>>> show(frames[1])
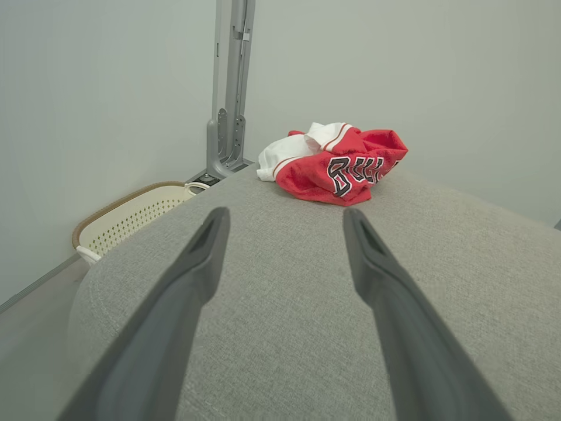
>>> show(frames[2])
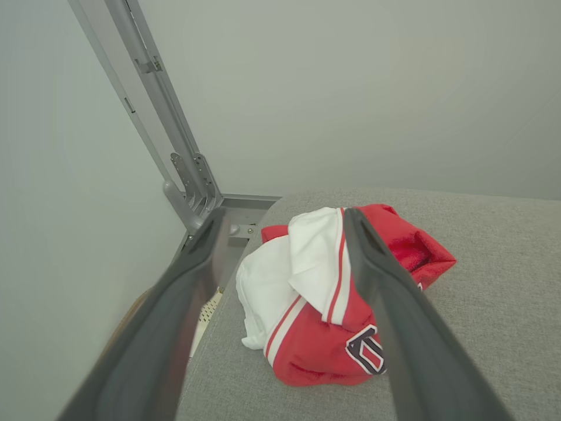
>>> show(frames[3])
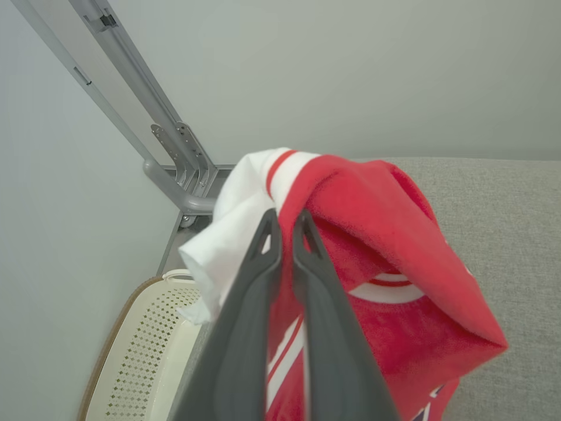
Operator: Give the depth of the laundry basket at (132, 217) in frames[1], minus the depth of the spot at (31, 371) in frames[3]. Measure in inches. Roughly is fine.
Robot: 11 inches
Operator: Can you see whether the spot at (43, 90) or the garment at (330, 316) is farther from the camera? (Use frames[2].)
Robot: the spot at (43, 90)
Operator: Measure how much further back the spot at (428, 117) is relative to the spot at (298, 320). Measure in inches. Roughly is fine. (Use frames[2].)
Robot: roughly 11 inches
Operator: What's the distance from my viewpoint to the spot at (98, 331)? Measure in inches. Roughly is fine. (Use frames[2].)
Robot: roughly 19 inches
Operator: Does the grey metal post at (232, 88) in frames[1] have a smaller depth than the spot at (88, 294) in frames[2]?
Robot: no
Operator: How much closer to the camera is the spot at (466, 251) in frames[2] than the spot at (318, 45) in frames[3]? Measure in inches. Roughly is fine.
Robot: 4 inches
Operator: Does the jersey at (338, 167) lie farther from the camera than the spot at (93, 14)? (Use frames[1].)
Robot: no
